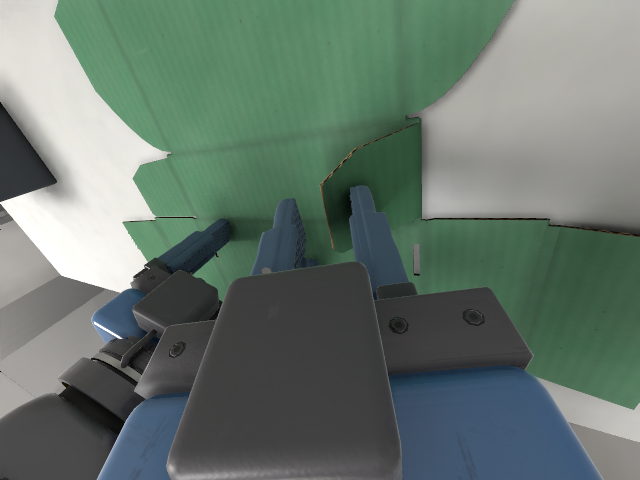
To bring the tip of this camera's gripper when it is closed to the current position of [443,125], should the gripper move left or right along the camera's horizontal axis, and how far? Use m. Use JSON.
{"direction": "right", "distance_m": 0.068}

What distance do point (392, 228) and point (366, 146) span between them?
0.195 feet

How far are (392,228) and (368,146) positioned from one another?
59 millimetres

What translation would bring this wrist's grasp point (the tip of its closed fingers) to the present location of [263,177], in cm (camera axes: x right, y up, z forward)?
(-5.1, 3.6, 6.3)

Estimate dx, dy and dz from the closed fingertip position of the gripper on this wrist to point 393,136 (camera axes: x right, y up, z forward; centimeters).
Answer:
(3.8, 4.3, -0.7)

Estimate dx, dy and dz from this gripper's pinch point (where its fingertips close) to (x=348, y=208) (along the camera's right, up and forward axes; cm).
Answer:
(1.3, 0.2, -0.1)

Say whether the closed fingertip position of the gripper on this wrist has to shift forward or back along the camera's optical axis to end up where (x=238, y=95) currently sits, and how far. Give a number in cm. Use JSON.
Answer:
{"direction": "forward", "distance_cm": 3.2}

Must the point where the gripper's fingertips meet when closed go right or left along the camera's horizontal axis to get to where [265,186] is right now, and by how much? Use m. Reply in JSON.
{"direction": "left", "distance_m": 0.050}

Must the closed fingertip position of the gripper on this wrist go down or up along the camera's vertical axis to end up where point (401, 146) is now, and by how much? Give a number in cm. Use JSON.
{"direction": "up", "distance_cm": 3.9}

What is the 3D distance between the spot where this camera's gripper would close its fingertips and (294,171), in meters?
0.065

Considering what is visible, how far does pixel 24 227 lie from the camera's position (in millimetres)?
504

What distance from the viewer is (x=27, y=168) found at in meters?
0.332

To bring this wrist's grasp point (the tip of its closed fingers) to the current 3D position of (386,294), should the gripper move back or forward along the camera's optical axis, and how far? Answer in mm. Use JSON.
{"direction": "back", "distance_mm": 73}

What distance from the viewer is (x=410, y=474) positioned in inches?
1.75

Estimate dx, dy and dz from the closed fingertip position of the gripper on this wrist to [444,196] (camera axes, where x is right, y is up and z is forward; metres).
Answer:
(0.079, 0.013, 0.018)

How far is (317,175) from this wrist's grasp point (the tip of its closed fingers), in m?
0.054

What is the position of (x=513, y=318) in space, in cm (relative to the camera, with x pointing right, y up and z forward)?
(14.8, -6.0, 20.2)

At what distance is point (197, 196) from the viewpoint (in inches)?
10.41

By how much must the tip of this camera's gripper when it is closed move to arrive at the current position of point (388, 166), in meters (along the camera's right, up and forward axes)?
(0.037, 0.027, 0.000)

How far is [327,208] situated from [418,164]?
0.067 metres
